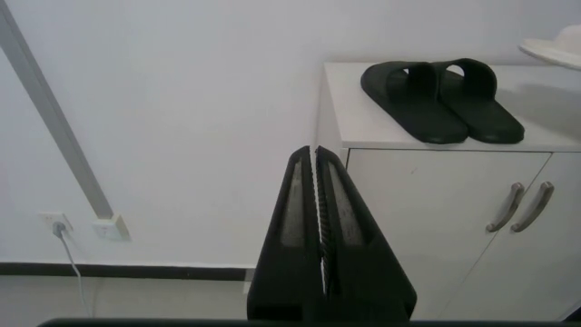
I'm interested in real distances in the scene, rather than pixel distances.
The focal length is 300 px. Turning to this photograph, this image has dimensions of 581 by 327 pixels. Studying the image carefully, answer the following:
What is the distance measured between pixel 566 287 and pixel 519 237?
0.633ft

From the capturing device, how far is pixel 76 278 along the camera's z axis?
2.639 ft

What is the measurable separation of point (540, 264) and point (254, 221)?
514 millimetres

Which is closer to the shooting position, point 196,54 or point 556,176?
point 556,176

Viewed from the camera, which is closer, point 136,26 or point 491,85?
point 491,85

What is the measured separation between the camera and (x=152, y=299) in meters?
0.774

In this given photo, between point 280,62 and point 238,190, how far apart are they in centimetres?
28.1

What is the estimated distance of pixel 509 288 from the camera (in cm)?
45.2

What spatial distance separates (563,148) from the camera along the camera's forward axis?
0.937 ft

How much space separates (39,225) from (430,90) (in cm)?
86.5

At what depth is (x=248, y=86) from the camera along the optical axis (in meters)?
0.488

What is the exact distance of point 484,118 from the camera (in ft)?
0.956

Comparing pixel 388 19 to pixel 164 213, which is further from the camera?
pixel 164 213

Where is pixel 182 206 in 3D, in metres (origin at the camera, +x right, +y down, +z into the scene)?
(-0.231, 0.086, 0.653)

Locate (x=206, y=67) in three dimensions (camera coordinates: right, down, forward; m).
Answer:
(-0.129, -0.159, 0.468)

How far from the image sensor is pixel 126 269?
78.6 centimetres

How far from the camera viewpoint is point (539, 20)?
0.435 meters

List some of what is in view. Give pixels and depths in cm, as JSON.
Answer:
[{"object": "cabinet", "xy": [427, 208], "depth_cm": 33.1}]
